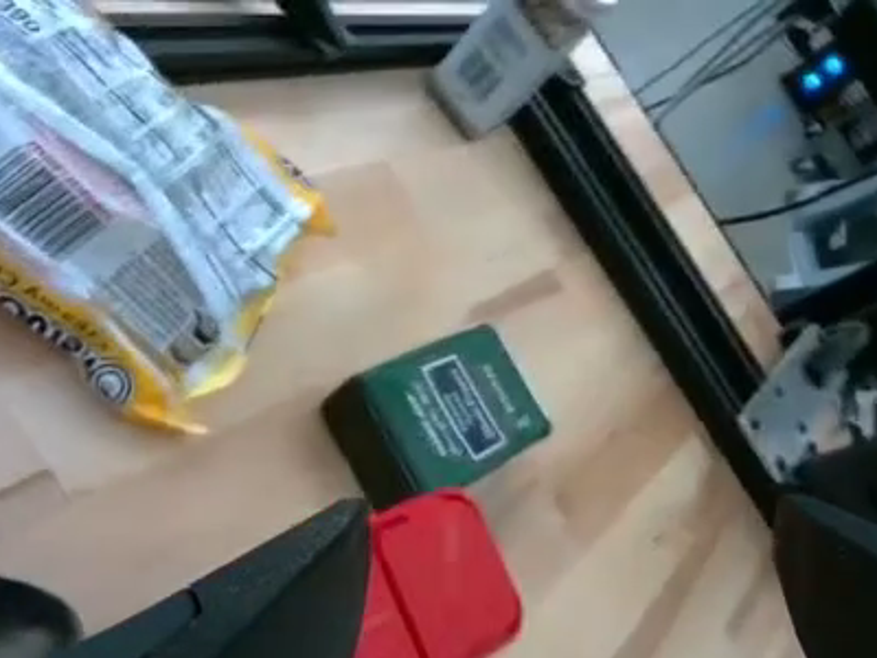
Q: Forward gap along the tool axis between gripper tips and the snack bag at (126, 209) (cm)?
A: 12.7
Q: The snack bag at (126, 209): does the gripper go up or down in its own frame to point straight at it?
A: up
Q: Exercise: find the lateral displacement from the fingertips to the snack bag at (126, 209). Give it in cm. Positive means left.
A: 12.9
